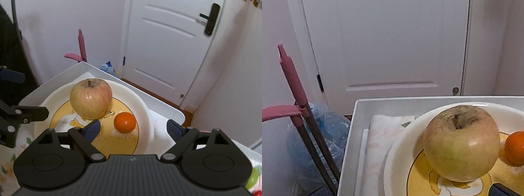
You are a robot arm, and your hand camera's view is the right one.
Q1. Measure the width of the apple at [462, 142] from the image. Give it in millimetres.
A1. 68

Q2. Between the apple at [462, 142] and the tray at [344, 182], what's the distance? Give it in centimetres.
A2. 10.5

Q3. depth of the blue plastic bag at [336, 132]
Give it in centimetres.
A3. 81.1

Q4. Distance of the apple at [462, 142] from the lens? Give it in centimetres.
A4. 20.1

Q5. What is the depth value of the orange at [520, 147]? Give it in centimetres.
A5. 23.7

